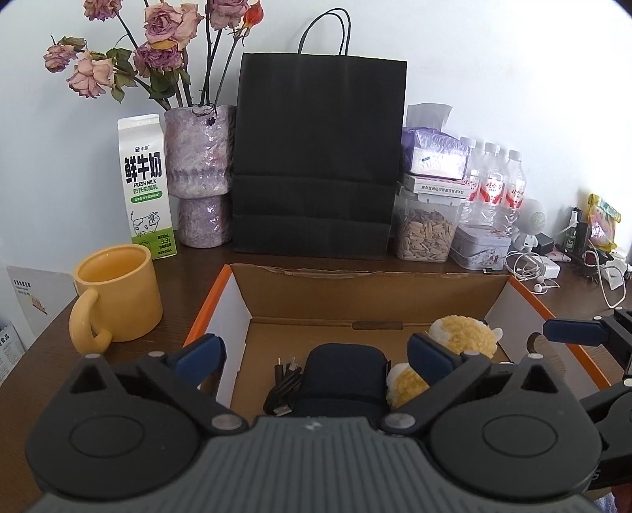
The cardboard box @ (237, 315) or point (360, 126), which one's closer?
The cardboard box @ (237, 315).
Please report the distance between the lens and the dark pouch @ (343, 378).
213 mm.
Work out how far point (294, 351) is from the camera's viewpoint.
277 mm.
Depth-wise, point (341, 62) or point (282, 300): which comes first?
Point (282, 300).
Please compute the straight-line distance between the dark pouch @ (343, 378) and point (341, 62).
411 mm.
